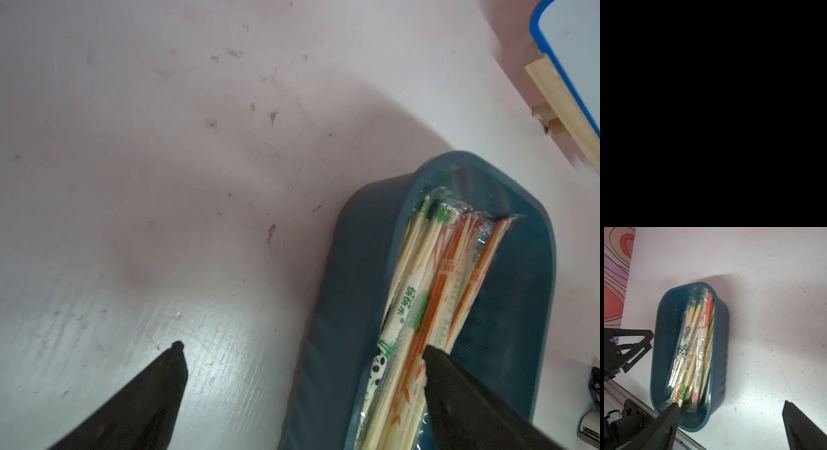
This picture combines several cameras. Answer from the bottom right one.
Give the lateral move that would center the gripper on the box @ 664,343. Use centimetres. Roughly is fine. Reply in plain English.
Looks like 17 centimetres left.
